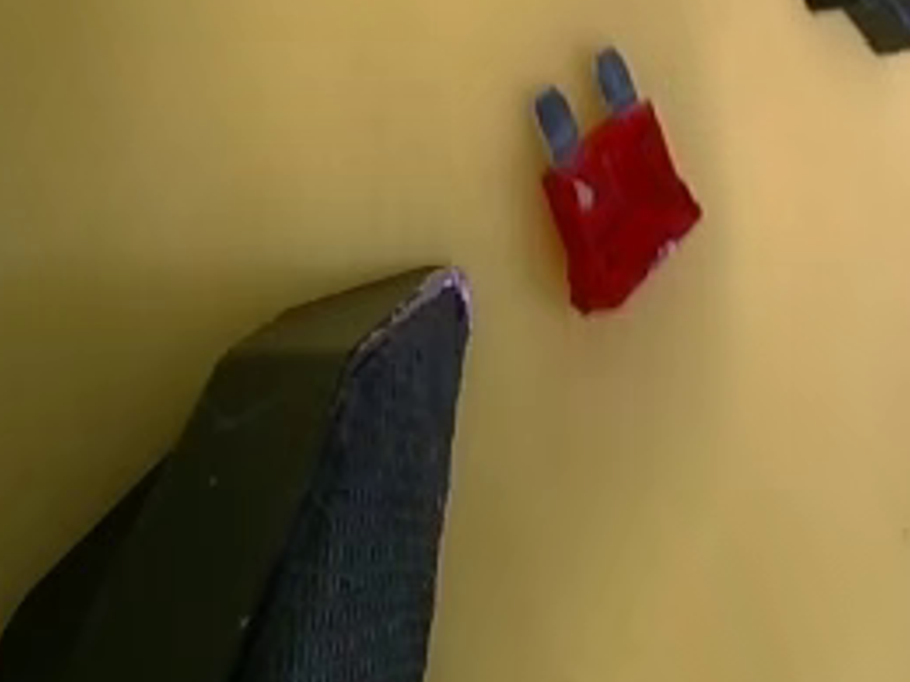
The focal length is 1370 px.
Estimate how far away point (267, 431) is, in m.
0.067
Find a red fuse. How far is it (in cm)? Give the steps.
Position in the image: (624, 208)
Opposite edges: (561, 94), (646, 279)
Apparent size = √((646 − 561)² + (279 − 94)²) = 204 px
Real size ≈ 1.9 cm
Depth = focal length × real size / apparent size = 1370 × 1.9 / 204 = 12.8 cm
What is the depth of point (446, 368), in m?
0.088
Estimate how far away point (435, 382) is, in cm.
8.4
